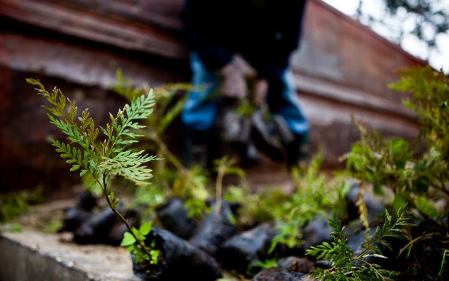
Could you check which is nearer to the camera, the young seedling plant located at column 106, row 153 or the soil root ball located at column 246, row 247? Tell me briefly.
The young seedling plant, by the look of it.

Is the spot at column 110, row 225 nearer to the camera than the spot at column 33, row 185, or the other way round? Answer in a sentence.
The nearer one is the spot at column 110, row 225.

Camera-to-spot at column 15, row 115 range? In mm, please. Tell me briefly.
Estimated at 1036 mm.

